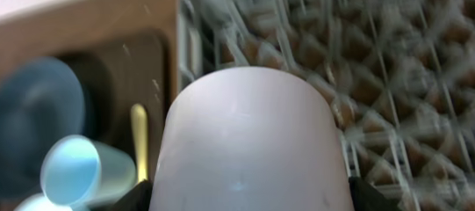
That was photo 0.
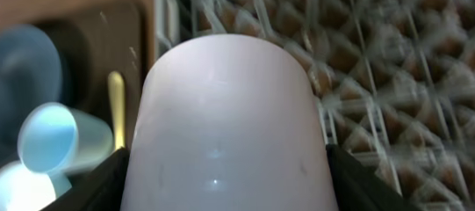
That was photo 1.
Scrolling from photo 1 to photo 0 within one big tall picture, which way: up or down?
Up
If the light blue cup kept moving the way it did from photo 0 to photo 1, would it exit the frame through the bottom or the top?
The top
